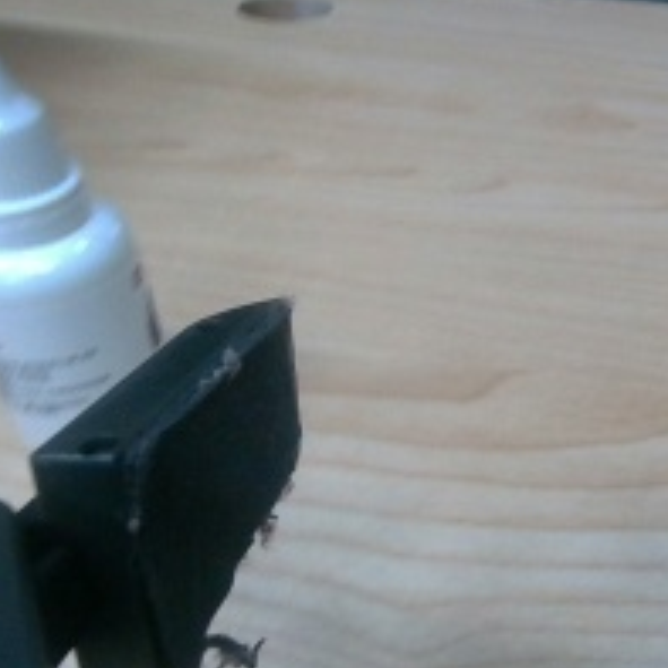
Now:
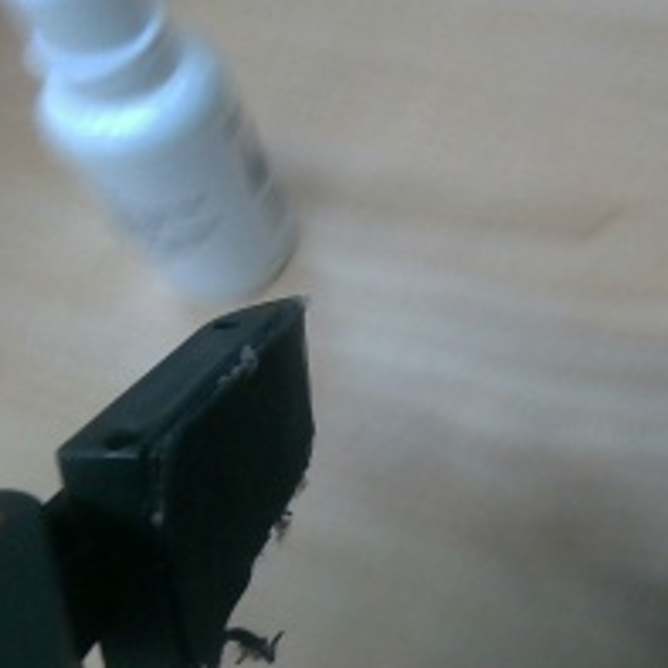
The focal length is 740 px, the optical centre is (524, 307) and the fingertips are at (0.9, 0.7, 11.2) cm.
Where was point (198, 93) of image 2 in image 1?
[103, 247]
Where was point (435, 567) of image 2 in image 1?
out of view
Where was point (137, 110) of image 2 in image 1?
[38, 257]
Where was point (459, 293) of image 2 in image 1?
[353, 453]
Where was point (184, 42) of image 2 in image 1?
[95, 202]
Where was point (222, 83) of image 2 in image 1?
[129, 240]
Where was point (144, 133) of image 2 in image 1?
[41, 280]
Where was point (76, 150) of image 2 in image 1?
out of view
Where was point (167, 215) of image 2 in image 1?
[52, 371]
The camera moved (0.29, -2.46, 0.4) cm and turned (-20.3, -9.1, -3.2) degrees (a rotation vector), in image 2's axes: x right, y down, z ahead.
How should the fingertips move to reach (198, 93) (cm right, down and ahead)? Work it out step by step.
Same point in image 1: (103, 247)
Lens distortion: small
Corrected for the turn = (103, 247) rotated by (20.3, 9.1, 3.2) degrees = (226, -43)
Parallax in y = -43 - 93 = -136 px
Pixels from centre = -43 - 307 = -350 px
Depth = (focal length * move down - pixels from centre * move ahead) / parallax = (740 * (-2.46) - (-350) * 0.4) / (-136) = (-1820.4 - (-140)) / (-136) = -1680.4 / (-136) = 12.4 cm
Right of the camera = (x - centre x) * depth / focal length = (198 - 524) * 12.4 / 740 = -5.5 cm
Down from the camera = (y - centre y) * depth / focal length = (93 - 307) * 12.4 / 740 = -3.6 cm
From the fingertips = (right, down, depth) - fingertips = (-5.5, -3.6, 12.4) - (0.9, 0.7, 11.2) = (-6.4, -4.3, 1.2) cm
Between the fingers? no
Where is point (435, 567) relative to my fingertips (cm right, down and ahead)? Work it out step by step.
Same point in image 1: out of view, so can't triangulate
Estimated depth ~ 13.2 cm
Right of the camera = (x - centre x) * depth / focal length = (435 - 524) * 13.2 / 740 = -1.6 cm
Down from the camera = (y - centre y) * depth / focal length = (567 - 307) * 13.2 / 740 = 4.6 cm
From the fingertips = (right, down, depth) - fingertips = (-1.6, 4.6, 13.2) - (0.9, 0.7, 11.2) = (-2.5, 3.9, 2.0) cm
Between the fingers? no
